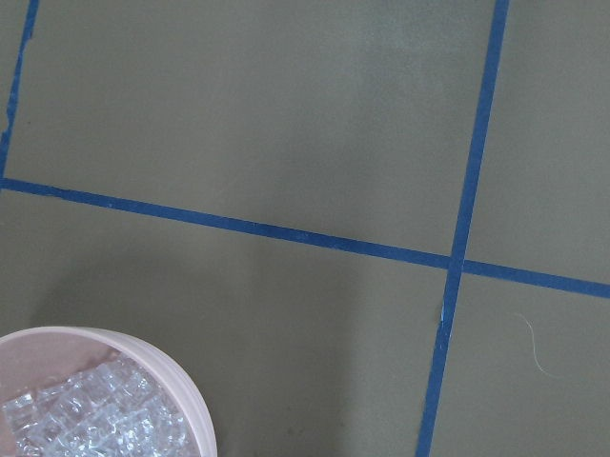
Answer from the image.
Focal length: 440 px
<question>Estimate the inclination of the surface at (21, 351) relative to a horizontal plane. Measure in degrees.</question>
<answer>73 degrees</answer>
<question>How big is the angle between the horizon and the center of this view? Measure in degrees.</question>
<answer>82 degrees</answer>
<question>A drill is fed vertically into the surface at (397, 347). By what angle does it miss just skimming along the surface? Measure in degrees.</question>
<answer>90 degrees</answer>
